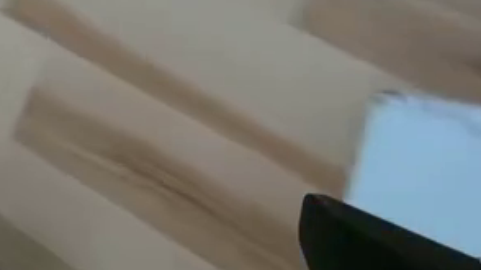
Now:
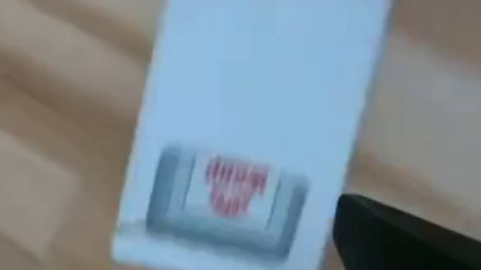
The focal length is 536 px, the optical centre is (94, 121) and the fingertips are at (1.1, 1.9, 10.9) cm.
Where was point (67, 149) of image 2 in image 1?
[241, 266]
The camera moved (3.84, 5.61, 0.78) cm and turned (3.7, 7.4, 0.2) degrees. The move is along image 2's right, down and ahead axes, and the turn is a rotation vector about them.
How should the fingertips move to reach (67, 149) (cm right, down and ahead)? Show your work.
In image 1: (241, 266)
Lens distortion: small
Without the rotation = (241, 266) rotated by (-3.7, -7.4, -0.2) degrees = (171, 299)
Parallax in y = 299 - 149 = 150 px
Pixels from centre = 299 - 121 = 178 px
Depth = (focal length × move down - pixels from centre × move ahead) / parallax = (536 × 5.61 - 178 × 0.78) / 150 = (3006.96 - 138.84) / 150 = 2868.12 / 150 = 19.1 cm
Right of the camera = (x - centre x) × depth / focal length = (67 - 94) × 19.1 / 536 = -1.0 cm
Down from the camera = (y - centre y) × depth / focal length = (149 - 121) × 19.1 / 536 = 1.0 cm
Offset = (right, down, depth) - fingertips = (-1.0, 1.0, 19.1) - (1.1, 1.9, 10.9) = (-2.1, -0.9, 8.2) cm
Between the fingers? no
